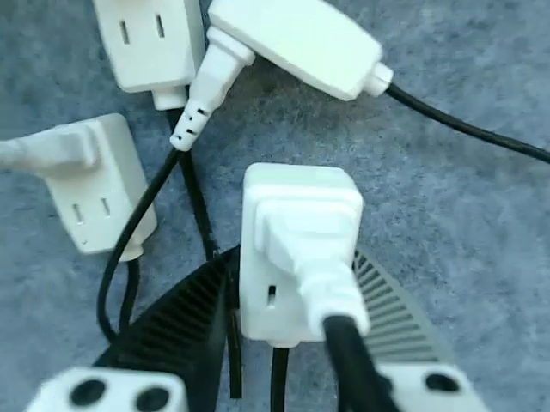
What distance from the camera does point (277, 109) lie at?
14.1cm

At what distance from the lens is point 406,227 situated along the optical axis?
148 millimetres

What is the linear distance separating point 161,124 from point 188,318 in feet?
0.272

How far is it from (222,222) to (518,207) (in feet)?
0.363

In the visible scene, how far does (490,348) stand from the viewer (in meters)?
0.160

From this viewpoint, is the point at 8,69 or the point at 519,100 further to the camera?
the point at 8,69

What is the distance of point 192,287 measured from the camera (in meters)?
0.109

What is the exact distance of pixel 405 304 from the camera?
9.9 centimetres

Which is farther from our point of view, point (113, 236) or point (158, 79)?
point (113, 236)

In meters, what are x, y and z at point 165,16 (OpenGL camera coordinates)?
(-0.033, 0.058, -0.118)

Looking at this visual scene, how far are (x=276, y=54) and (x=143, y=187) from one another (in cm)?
7.3

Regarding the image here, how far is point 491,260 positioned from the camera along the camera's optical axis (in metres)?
0.148

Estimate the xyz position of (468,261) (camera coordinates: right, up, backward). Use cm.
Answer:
(7.4, -2.1, -14.9)

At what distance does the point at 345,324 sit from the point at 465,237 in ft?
0.307

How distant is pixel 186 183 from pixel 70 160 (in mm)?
40

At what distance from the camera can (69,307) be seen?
18.5 centimetres

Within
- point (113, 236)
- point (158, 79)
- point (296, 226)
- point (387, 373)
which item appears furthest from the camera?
point (113, 236)

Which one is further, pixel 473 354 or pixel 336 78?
pixel 473 354

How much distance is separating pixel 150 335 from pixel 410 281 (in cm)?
10.5

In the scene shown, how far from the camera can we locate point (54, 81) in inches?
5.97

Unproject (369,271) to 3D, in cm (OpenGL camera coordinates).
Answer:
(2.7, -1.9, -11.3)

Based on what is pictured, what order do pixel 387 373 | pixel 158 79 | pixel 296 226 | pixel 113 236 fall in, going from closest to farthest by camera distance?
pixel 387 373, pixel 296 226, pixel 158 79, pixel 113 236

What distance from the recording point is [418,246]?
150 millimetres
